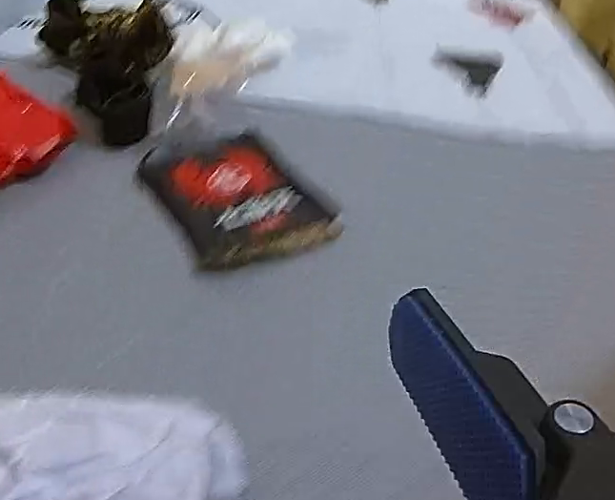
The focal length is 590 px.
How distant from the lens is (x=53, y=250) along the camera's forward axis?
0.227 m

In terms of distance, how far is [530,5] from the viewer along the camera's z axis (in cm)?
55.7

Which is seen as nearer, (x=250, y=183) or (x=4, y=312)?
(x=4, y=312)

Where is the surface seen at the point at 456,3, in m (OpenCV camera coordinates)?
(0.155, -0.229, 0.528)

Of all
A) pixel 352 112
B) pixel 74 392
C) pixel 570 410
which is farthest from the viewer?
pixel 352 112

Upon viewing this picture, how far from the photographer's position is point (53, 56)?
1.113 ft

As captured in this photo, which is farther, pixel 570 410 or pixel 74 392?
pixel 74 392

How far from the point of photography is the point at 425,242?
268mm

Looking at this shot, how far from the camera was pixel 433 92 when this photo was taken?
1.269 ft

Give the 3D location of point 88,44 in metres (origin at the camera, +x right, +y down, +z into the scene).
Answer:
(-0.134, -0.126, 0.329)

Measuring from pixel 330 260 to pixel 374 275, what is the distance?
0.79 inches

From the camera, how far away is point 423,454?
186 mm

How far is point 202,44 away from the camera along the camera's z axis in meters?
0.363

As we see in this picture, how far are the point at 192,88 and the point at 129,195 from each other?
74mm

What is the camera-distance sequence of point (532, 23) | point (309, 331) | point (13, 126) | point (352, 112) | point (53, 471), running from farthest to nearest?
point (532, 23)
point (352, 112)
point (13, 126)
point (309, 331)
point (53, 471)

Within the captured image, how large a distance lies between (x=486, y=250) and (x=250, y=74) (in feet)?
0.644

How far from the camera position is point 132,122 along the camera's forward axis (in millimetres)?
288

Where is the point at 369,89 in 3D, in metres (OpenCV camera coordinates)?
(0.043, -0.103, 0.377)

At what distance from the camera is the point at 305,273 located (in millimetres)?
244

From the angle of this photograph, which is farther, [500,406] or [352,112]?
[352,112]

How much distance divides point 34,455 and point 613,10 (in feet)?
2.995

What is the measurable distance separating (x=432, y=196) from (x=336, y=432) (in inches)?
5.81

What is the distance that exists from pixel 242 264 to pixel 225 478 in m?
0.098
